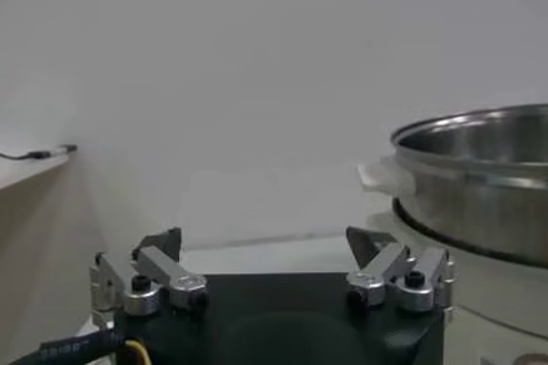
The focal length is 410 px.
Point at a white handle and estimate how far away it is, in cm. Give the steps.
Location: (385, 178)
Endpoints: (362, 187), (407, 172)
Apparent span = sqrt((407 - 362)^2 + (187 - 172)^2) = 47 px
Actual span: about 4.2 cm
Distance = focal length * actual span / apparent span = 410 * 4.2 / 47 = 36.6 cm
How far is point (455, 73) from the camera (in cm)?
68.5
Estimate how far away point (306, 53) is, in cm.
70.3
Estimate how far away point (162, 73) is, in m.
0.731
